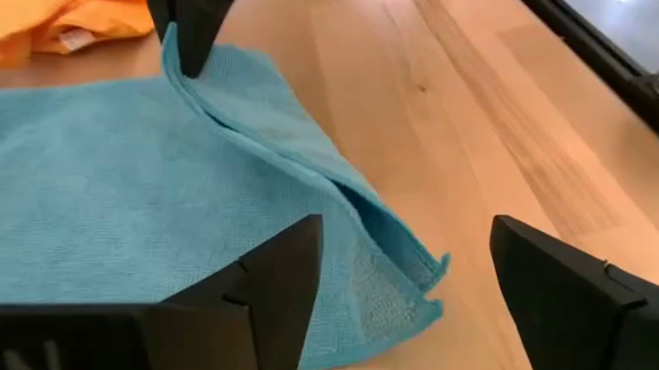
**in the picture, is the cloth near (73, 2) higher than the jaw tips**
Yes.

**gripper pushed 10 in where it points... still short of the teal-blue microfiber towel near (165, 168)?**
no

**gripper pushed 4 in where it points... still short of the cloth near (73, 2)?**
yes

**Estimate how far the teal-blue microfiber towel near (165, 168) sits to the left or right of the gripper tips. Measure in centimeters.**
It comes to 13.3 cm to the left.

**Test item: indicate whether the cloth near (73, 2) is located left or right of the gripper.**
Confirmed: left.

